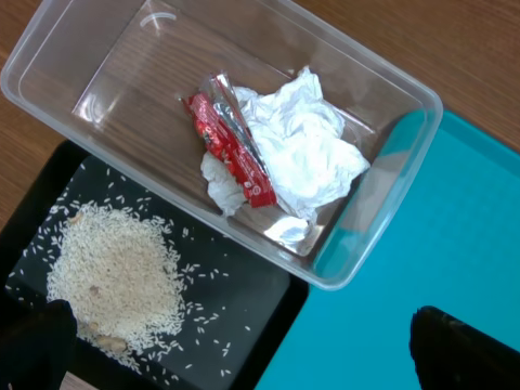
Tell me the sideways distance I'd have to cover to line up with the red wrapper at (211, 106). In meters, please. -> Left by 0.031 meters
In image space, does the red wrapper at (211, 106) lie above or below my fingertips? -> Above
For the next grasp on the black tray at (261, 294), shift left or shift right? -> Right
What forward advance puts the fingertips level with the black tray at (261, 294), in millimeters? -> Roughly 210 millimeters
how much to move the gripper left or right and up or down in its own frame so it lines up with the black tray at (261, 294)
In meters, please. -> Right by 0.017 meters; down by 0.178 meters
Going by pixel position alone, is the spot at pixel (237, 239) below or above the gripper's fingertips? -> Above
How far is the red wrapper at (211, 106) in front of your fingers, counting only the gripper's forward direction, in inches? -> Roughly 10.0 inches
